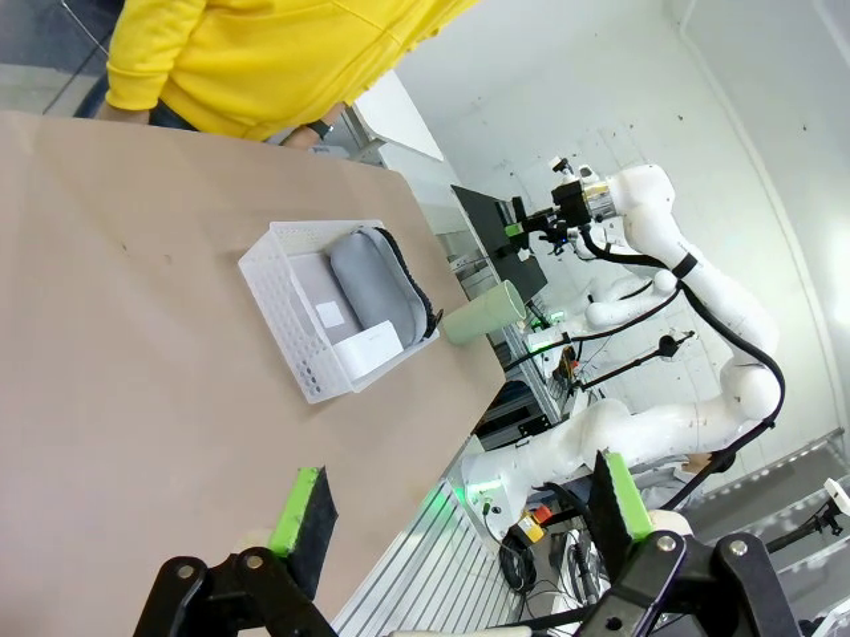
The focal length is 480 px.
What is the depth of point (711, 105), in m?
2.303
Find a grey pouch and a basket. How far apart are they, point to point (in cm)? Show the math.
Grey pouch: at (367, 264), depth ≈ 70.0 cm
Basket: at (284, 268), depth ≈ 51.4 cm
Gap across the image ≈ 7.5 cm
Depth gap = 70.0 - 51.4 = 18.6 cm
Total distance = √(gap across the image² + depth gap²) = √(7.5² + 18.6²) = 20.1 cm
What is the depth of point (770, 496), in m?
2.339
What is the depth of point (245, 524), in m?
0.402
